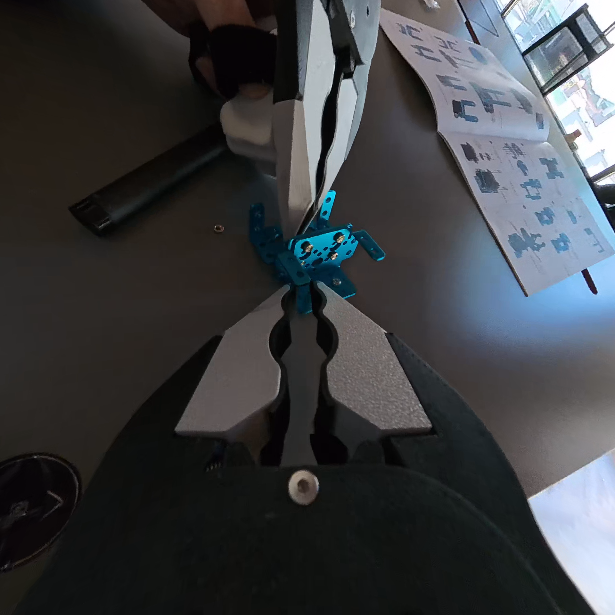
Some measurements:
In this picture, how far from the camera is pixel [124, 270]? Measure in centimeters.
Pixel [124, 270] is at a depth of 13.0 cm.
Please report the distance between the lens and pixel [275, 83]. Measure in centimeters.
The estimated depth of pixel [275, 83] from the camera is 11.6 cm.
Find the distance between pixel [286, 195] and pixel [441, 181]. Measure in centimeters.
The straight-line distance between pixel [286, 195] and pixel [441, 181] is 21.6 cm.
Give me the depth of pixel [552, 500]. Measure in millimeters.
The camera sees pixel [552, 500] at a depth of 1574 mm.
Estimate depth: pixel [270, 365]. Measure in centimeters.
The distance between the lens and pixel [270, 365] is 8.3 cm.
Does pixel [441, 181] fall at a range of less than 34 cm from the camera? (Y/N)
Y.
